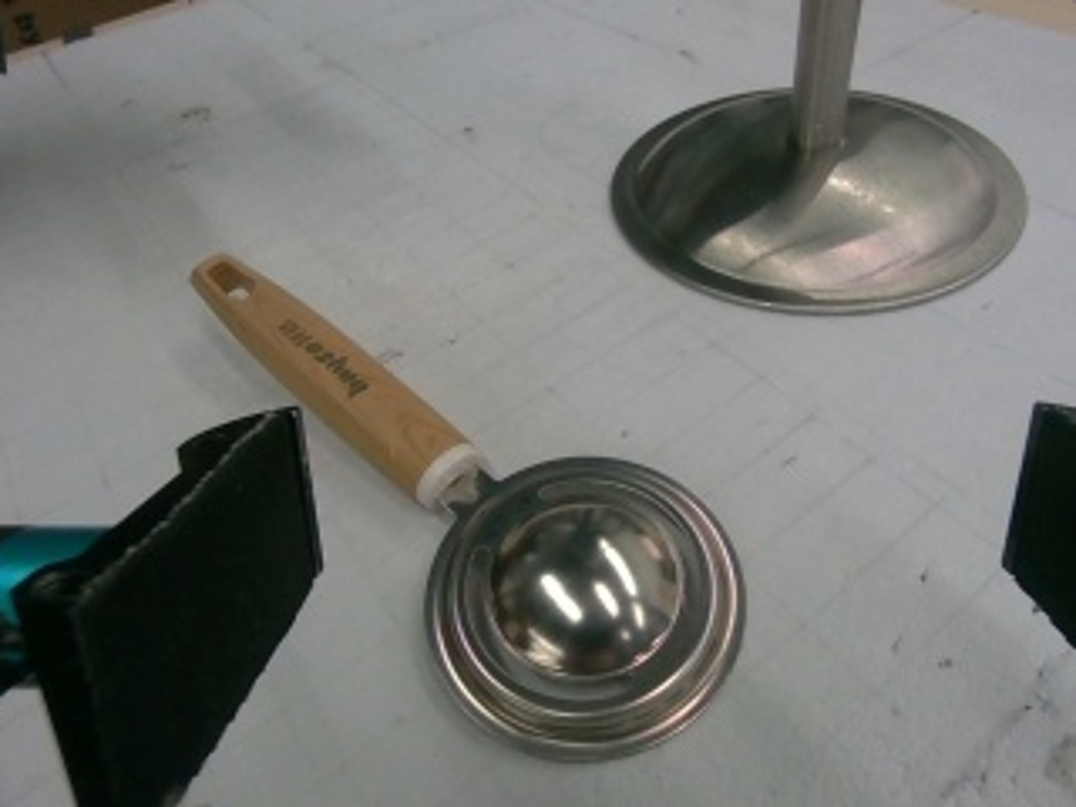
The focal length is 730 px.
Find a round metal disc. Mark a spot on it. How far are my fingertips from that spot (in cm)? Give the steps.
Where the fingertips would meet: pixel (638, 445), depth ~ 11.2 cm
Round metal disc: pixel (862, 230), depth ~ 24.4 cm
Forward = object depth - fingertip depth = 24.4 - 11.2 = 13.2 cm
Right of the fingertips ~ 8.6 cm
Down from the fingertips ~ -6.4 cm
Straight-line distance = sqrt(forward**2 + right**2 + down**2) = sqrt(13.2**2 + 8.6**2 + (-6.4)**2) = 17.0 cm
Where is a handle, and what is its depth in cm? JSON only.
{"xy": [421, 452], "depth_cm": 18.2}
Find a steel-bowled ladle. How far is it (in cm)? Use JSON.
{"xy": [583, 610], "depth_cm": 16.1}
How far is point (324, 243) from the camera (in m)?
0.282
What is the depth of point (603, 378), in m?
0.217
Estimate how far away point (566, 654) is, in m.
0.155
